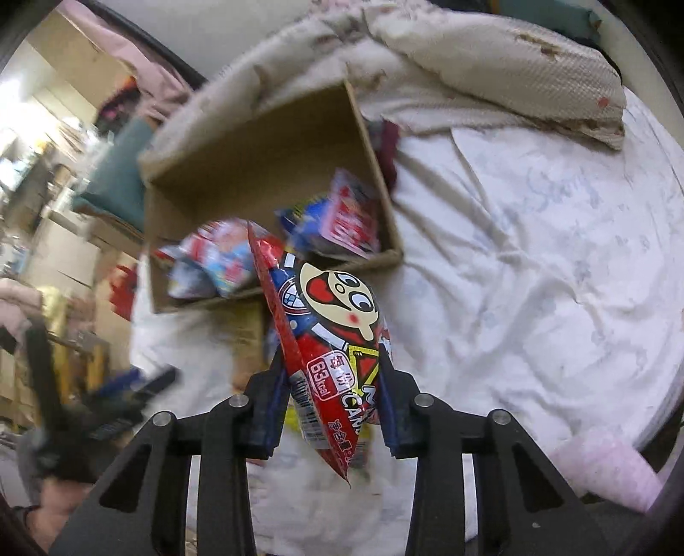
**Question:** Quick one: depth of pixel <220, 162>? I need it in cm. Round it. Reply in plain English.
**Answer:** The range from the camera to pixel <220, 162> is 29 cm.

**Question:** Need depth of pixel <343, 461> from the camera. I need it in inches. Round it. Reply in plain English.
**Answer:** Relative to the camera, pixel <343, 461> sits at a depth of 4 in.

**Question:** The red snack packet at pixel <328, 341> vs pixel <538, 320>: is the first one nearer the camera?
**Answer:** Yes.

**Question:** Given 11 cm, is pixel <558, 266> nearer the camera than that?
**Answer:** No.

